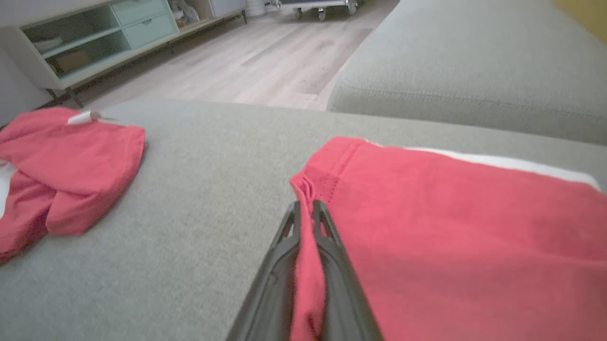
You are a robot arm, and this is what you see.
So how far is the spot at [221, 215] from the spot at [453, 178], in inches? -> 7.2in
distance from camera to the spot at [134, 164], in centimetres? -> 25.7cm
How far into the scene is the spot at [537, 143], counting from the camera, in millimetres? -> 228mm
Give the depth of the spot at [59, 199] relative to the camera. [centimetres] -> 20.7cm
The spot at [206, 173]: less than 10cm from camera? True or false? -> false
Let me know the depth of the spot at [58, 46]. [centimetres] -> 138.2cm
